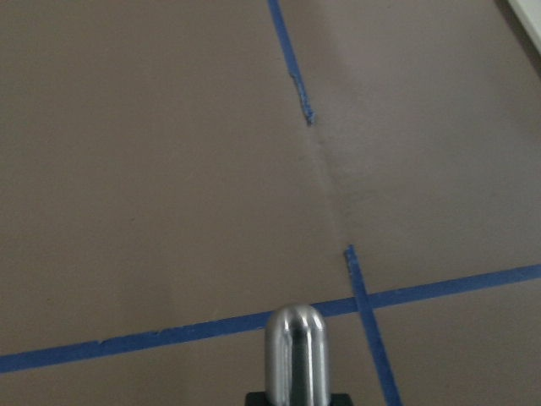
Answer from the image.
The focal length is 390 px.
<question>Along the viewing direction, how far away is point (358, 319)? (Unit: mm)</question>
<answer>Roughly 255 mm.</answer>
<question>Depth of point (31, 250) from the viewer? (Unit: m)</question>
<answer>0.255 m, roughly.</answer>
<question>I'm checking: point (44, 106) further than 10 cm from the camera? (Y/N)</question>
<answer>Y</answer>
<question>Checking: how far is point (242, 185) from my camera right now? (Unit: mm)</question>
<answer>About 284 mm.</answer>
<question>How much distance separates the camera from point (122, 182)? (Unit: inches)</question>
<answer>I'd estimate 11.0 in.</answer>
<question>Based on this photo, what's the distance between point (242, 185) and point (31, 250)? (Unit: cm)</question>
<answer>That's roughly 14.5 cm.</answer>
